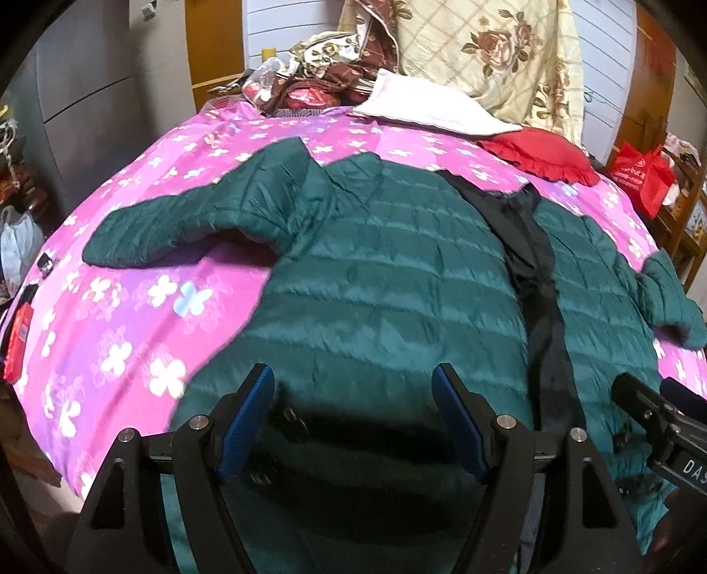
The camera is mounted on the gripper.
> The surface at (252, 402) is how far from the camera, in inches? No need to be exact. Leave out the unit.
4
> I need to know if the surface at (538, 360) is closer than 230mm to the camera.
Yes
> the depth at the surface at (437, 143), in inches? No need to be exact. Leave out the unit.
21
